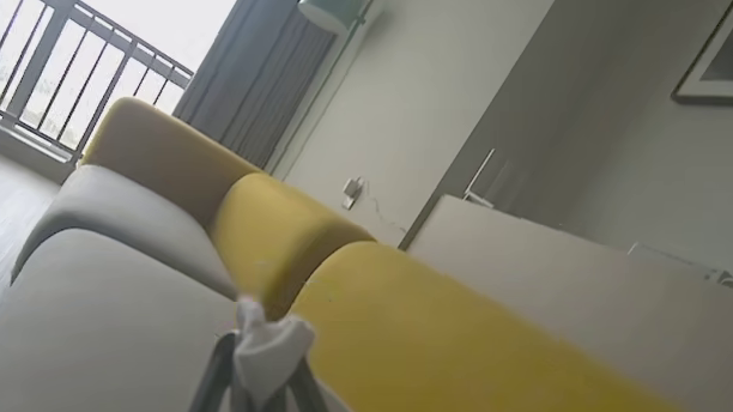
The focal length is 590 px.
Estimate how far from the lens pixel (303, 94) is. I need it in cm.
366.7 cm

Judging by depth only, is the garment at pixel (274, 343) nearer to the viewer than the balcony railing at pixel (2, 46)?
yes

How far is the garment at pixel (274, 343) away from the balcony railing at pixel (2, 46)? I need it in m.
3.798 m

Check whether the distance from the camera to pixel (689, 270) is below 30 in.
no

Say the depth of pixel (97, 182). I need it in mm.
1920 mm

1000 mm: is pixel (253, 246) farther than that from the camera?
yes

